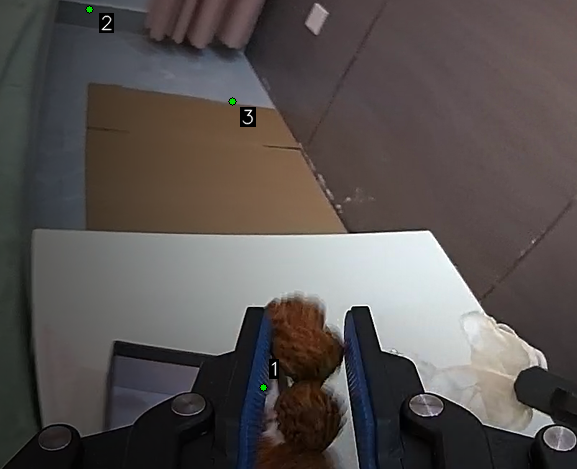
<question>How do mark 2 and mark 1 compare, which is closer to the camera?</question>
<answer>It looks like mark 1 is nearer.</answer>
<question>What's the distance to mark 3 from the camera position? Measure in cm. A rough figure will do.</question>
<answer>Looks like 148 centimeters.</answer>
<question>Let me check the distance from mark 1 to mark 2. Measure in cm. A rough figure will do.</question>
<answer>approx 176 centimeters</answer>
